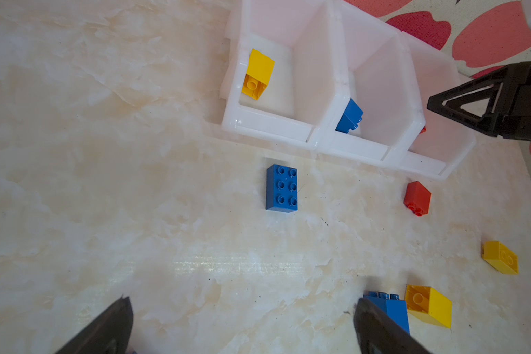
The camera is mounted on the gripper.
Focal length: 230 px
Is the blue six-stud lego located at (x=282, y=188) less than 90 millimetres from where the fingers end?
no

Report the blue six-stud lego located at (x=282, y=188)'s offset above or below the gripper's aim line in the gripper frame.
down by 39 millimetres

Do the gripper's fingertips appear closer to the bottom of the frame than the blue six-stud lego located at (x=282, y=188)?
yes

